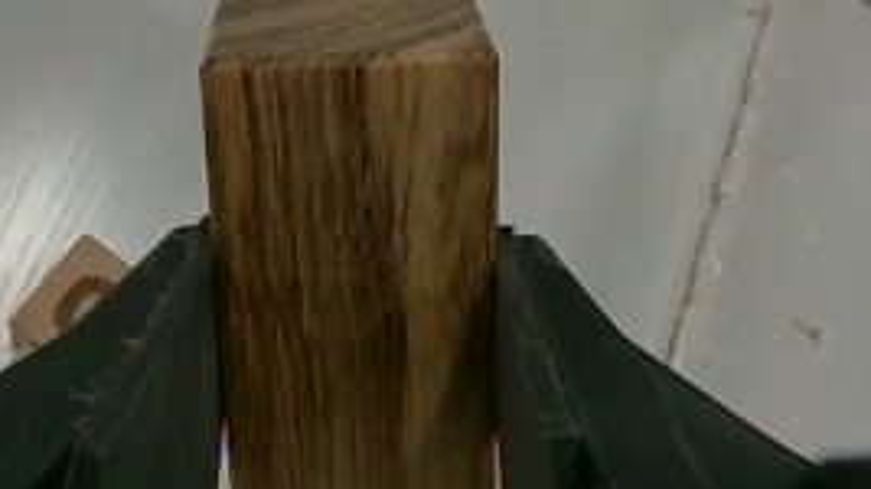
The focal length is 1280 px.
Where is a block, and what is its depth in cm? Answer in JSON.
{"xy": [347, 89], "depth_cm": 12.9}
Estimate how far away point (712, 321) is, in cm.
39.5
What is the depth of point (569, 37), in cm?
41.6
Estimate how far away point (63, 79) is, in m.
0.365
